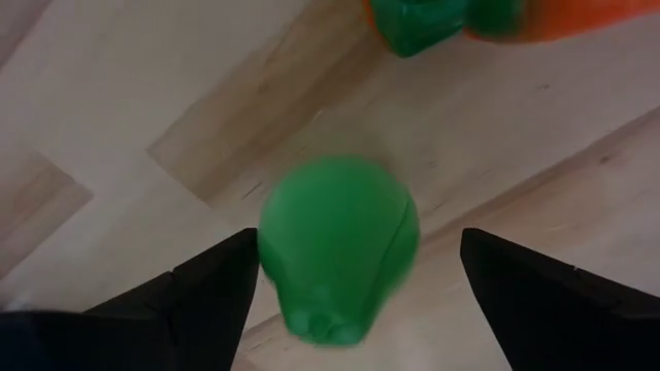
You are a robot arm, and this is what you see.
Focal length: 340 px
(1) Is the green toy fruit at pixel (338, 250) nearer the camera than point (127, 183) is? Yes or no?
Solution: Yes.
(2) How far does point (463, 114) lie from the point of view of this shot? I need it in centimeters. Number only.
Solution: 11.0
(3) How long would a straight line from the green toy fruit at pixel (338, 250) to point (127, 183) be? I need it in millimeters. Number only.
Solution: 89
